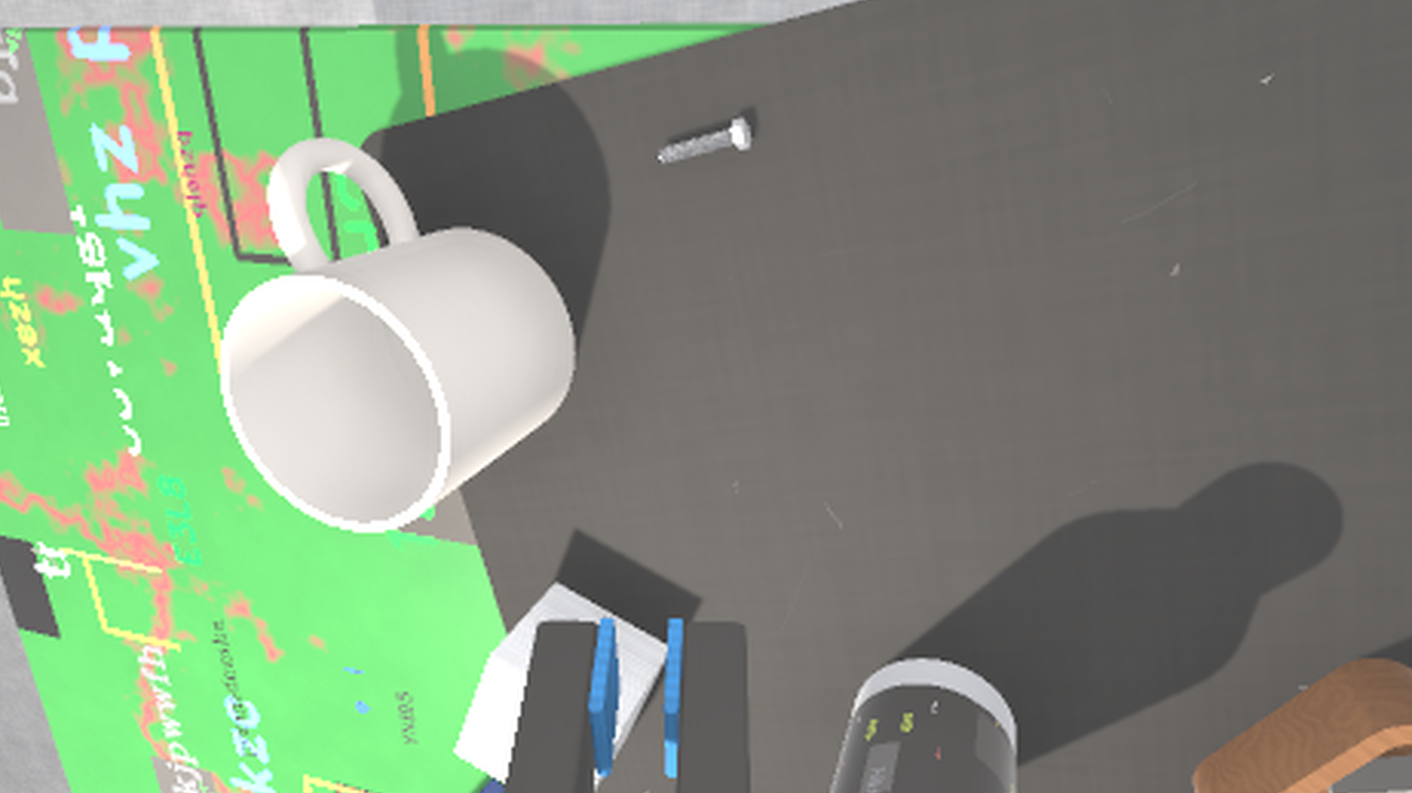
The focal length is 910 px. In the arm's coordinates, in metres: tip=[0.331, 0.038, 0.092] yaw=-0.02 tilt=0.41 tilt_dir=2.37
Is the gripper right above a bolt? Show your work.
Bolt: pixel (709, 142)
Going straight down, the gripper lands at: (859, 321)
Gap right in the picture ≈ -0.050 m
Gap up in the picture ≈ 0.054 m
Picture right, in the arm's axes = (cos(yaw), sin(yaw)) = (cos(-0.02), sin(-0.02)) = (1.000, -0.020)
Picture up, in the arm's axes = (-sin(yaw), cos(yaw)) = (0.020, 1.000)
Move = gap right · picture right + gap up · picture up = -0.050 · (1.000, -0.020) + 0.054 · (0.020, 1.000) = (-0.049, 0.055) m
Target = tip + move = (0.331, 0.038) + (-0.049, 0.055) = (0.282, 0.093) m
Length of the move = √((-0.049)² + 0.055²) = 0.074 m
Lined up (within 0.02 m)? 0.074 ≥ 0.02, so no
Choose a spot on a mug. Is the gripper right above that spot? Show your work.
Mug: pixel (359, 384)
Going straight down, the gripper lands at: (859, 321)
Gap right in the picture ≈ -0.176 m
Gap up in the picture ≈ -0.034 m
Picture right, in the arm's axes = (cos(yaw), sin(yaw)) = (cos(-0.02), sin(-0.02)) = (1.000, -0.020)
Picture up, in the arm's axes = (-sin(yaw), cos(yaw)) = (0.020, 1.000)
Move = gap right · picture right + gap up · picture up = -0.176 · (1.000, -0.020) + (-0.034) · (0.020, 1.000) = (-0.177, -0.030) m
Target = tip + move = (0.331, 0.038) + (-0.177, -0.030) = (0.154, 0.008) m
Length of the move = √((-0.177)² + (-0.030)²) = 0.180 m
Lined up (within 0.02 m)? 0.180 ≥ 0.02, so no
